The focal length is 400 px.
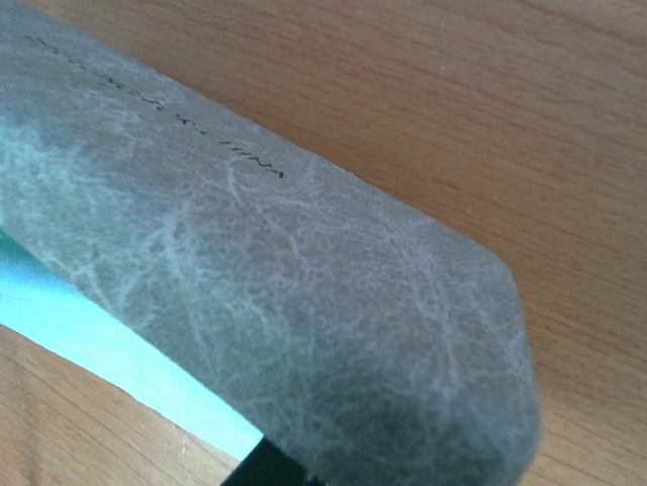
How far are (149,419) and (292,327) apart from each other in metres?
0.128

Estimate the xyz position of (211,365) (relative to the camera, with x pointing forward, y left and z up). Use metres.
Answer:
(0.051, 0.014, -0.016)

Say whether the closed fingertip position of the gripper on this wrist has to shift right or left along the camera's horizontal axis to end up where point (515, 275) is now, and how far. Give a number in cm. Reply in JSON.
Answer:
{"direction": "right", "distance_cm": 5.1}

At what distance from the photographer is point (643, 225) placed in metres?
0.098

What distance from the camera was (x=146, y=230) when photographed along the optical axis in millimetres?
55

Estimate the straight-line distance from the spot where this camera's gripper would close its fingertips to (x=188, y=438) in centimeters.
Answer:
8.0

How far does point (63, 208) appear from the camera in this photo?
55 millimetres

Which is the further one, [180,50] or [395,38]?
[180,50]

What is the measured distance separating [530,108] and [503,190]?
2.2 cm

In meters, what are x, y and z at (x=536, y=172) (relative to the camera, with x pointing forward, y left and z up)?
(0.104, -0.057, 0.018)

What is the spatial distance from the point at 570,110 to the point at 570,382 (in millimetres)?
72

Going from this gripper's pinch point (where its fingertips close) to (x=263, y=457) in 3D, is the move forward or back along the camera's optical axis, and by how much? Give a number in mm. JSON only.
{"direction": "back", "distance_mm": 40}

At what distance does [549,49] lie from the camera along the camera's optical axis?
10.2 centimetres

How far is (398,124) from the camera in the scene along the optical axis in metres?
0.114

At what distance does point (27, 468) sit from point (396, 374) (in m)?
0.197

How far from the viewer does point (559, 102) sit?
10.2 centimetres

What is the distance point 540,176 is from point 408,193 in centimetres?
3.5

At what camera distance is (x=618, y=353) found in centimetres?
10.1

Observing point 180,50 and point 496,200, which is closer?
point 496,200

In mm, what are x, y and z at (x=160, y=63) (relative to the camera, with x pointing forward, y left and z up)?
(137, 57, 62)

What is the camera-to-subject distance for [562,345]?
105 millimetres

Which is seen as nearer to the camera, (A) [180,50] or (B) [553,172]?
(B) [553,172]

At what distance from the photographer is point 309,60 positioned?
121 millimetres

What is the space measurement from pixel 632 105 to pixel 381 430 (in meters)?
0.102

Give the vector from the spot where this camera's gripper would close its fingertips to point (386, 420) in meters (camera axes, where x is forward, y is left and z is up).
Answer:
(-0.047, -0.006, 0.011)
